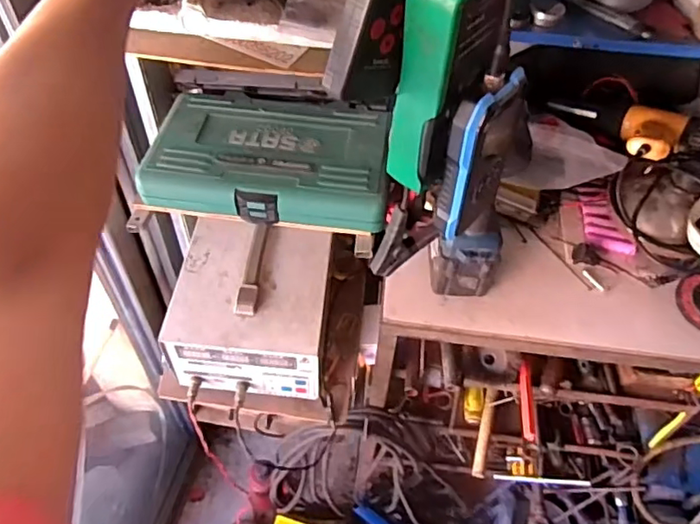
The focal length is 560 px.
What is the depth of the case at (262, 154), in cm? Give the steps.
Edges: (142, 159), (388, 190)
Real span ~ 29.9 cm
Apparent span = sqrt((388 - 142)**2 + (190 - 159)**2) = 248 px
Depth = focal length * real span / apparent span = 560 * 29.9 / 248 = 67.5 cm
